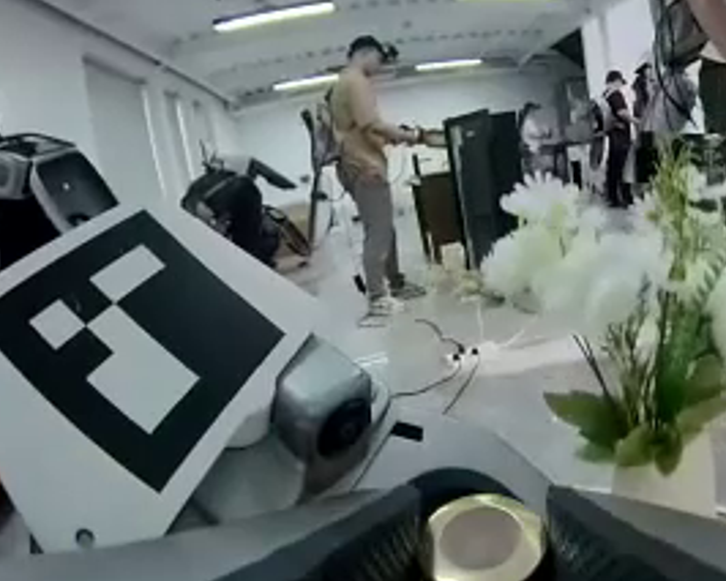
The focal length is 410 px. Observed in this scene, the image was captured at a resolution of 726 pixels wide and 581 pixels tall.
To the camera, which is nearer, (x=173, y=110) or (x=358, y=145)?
(x=358, y=145)

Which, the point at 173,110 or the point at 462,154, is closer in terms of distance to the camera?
the point at 462,154

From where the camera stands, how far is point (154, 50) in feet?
14.749

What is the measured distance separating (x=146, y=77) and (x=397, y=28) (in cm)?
319.2

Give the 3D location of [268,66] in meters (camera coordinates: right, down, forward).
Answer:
(-1.472, -3.155, 5.656)

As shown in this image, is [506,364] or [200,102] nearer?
[506,364]

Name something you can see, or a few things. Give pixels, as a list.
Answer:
- vase [667, 473]

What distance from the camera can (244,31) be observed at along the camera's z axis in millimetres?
4615

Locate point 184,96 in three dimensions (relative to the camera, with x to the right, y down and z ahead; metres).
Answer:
(-2.627, -2.666, 5.616)

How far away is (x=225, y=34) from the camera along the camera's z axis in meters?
4.591

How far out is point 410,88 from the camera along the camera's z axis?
16.954ft

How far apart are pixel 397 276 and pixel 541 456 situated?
5.837 ft

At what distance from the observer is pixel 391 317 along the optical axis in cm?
248.4

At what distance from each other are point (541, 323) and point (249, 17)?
3.961m

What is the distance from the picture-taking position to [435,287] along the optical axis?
2809 mm

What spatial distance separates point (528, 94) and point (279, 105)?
11.596 feet

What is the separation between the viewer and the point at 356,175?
2.312m

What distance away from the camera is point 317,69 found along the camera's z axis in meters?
5.552
